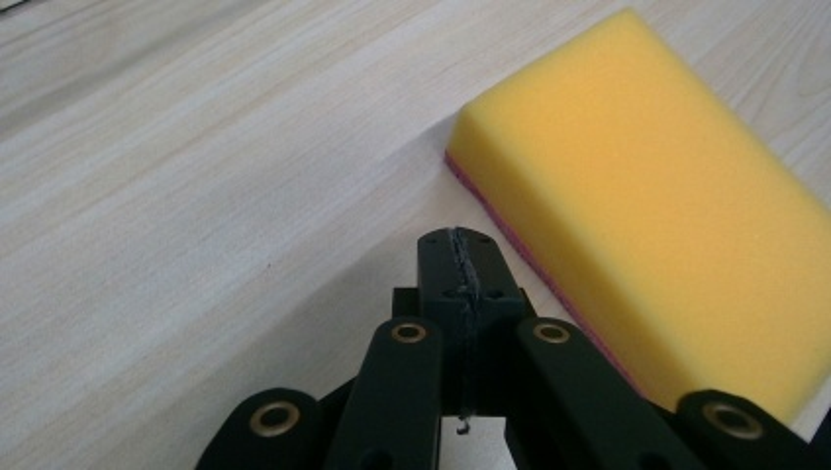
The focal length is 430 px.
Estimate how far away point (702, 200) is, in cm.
12.0
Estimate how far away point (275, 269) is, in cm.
12.3
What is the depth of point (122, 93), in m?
0.132
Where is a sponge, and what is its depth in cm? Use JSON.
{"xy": [667, 228], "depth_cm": 11.6}
